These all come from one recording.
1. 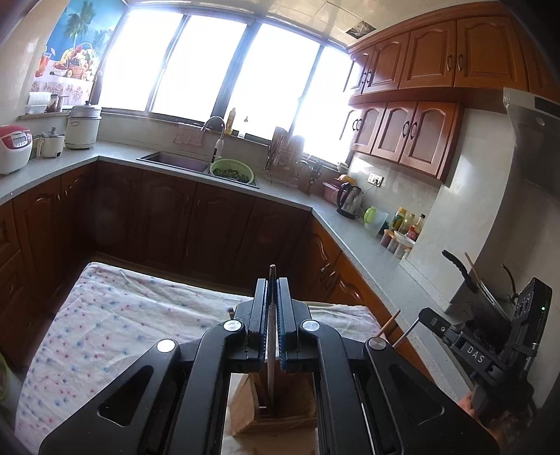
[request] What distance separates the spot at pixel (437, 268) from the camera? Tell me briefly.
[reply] The spot at pixel (437, 268) is at a depth of 71cm.
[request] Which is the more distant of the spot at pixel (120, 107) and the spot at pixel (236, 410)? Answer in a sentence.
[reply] As for the spot at pixel (120, 107) and the spot at pixel (236, 410), the farther away is the spot at pixel (120, 107).
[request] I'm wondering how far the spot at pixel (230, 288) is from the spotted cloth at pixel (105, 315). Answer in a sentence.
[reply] The distance separating the spotted cloth at pixel (105, 315) and the spot at pixel (230, 288) is roughly 122cm.
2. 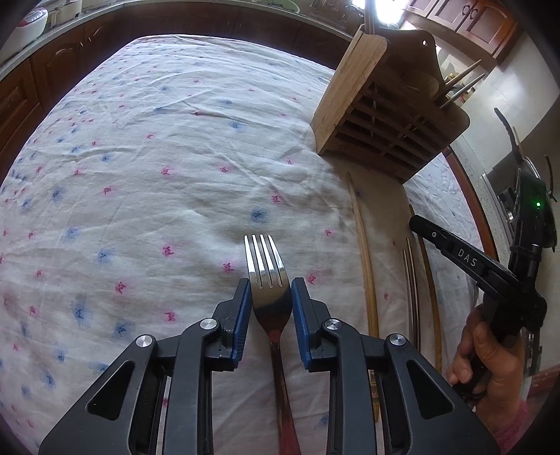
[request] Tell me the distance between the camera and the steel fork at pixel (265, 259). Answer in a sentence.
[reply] The steel fork at pixel (265, 259) appears at a camera distance of 13cm.
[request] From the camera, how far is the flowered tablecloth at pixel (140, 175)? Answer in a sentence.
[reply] Looking through the camera, the flowered tablecloth at pixel (140, 175) is about 14cm away.
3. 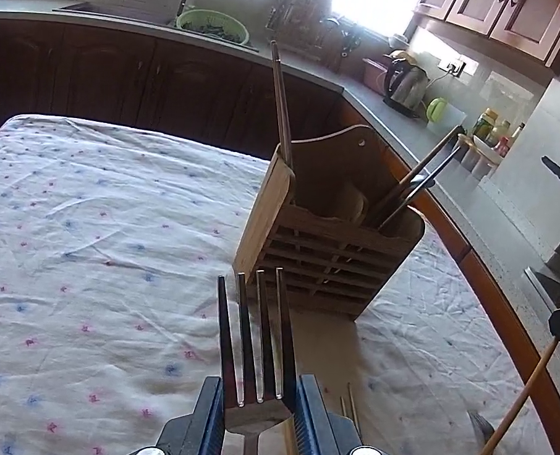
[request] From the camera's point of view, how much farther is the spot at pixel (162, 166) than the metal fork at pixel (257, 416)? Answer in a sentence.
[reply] The front-to-back separation from the metal fork at pixel (257, 416) back to the spot at pixel (162, 166) is 40cm.
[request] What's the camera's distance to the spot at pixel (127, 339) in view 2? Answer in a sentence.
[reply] From the lens, the spot at pixel (127, 339) in view 2 is about 9cm away.
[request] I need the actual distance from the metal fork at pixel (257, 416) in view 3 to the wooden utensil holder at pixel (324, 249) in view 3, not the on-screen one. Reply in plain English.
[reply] Straight-line distance, the metal fork at pixel (257, 416) in view 3 to the wooden utensil holder at pixel (324, 249) in view 3: 24cm.
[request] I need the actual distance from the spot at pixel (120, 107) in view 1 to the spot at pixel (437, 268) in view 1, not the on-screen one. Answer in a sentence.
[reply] The segment joining the spot at pixel (120, 107) in view 1 and the spot at pixel (437, 268) in view 1 has a length of 259cm.
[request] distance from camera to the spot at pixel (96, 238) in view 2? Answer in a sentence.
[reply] The estimated depth of the spot at pixel (96, 238) in view 2 from the camera is 11cm.
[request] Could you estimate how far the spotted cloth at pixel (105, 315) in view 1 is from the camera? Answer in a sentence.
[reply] The spotted cloth at pixel (105, 315) in view 1 sits 30cm from the camera.
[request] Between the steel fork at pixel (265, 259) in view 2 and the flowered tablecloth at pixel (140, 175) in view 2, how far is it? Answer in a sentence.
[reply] The real-world distance between the flowered tablecloth at pixel (140, 175) in view 2 and the steel fork at pixel (265, 259) in view 2 is approximately 11cm.
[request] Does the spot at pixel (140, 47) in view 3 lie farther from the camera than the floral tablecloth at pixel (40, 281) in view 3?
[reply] yes
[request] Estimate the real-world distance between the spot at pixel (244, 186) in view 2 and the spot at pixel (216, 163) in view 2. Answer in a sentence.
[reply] The straight-line distance between the spot at pixel (244, 186) in view 2 and the spot at pixel (216, 163) in view 2 is 3cm.
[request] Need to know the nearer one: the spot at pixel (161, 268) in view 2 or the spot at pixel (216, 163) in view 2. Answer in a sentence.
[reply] Between the spot at pixel (161, 268) in view 2 and the spot at pixel (216, 163) in view 2, the lens is nearest to the spot at pixel (161, 268) in view 2.
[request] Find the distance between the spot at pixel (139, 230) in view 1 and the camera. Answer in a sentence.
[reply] From the look of it, the spot at pixel (139, 230) in view 1 is 123cm from the camera.
